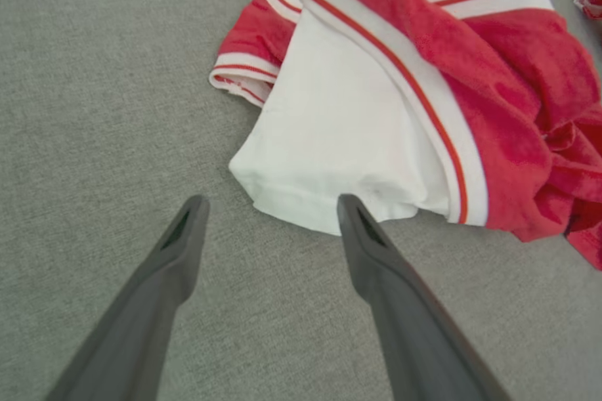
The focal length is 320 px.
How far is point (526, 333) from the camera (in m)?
0.187
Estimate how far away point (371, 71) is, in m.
0.159
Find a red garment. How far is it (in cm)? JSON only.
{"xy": [561, 170], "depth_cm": 16.9}
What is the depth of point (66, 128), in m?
0.147
